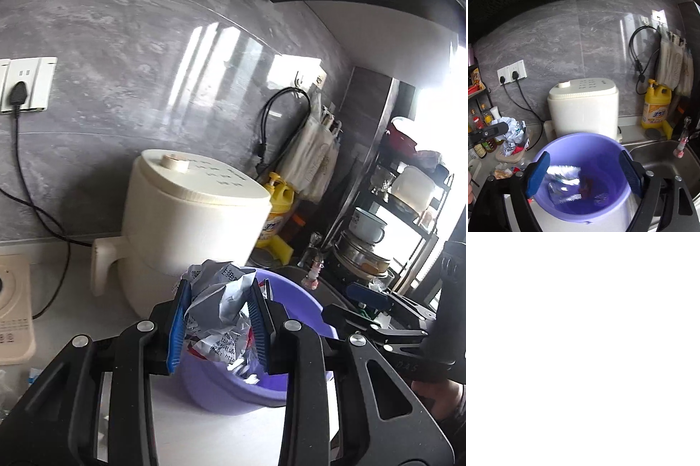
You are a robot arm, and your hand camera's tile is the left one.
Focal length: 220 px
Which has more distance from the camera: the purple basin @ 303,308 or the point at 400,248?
point at 400,248
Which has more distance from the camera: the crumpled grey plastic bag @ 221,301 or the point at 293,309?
point at 293,309
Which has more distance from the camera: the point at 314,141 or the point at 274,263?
point at 274,263
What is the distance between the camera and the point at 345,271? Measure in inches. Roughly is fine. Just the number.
26
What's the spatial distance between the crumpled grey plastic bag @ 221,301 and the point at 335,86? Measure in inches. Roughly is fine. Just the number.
32
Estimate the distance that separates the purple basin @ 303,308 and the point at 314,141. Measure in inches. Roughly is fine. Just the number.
19
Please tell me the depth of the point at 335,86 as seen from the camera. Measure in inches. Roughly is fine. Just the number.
23
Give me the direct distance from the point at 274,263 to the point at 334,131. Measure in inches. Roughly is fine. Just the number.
18
